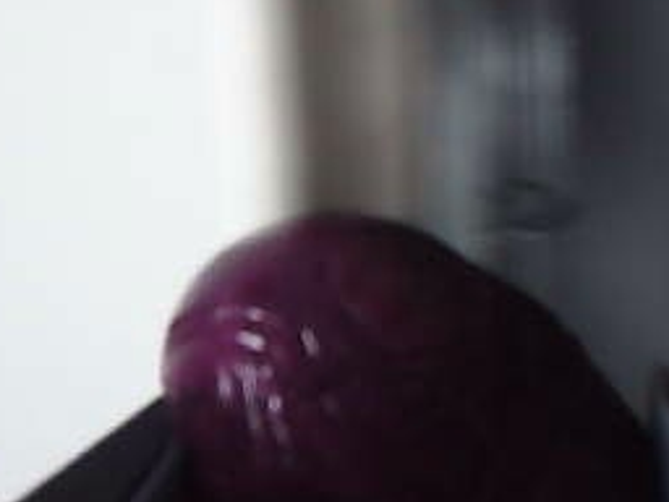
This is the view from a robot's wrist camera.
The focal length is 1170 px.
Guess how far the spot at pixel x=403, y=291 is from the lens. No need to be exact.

approx. 11 centimeters

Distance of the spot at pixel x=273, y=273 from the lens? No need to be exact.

approx. 11 centimeters

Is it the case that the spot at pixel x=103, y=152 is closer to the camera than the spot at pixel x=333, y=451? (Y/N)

N

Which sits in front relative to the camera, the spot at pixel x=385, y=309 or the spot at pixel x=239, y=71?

the spot at pixel x=385, y=309

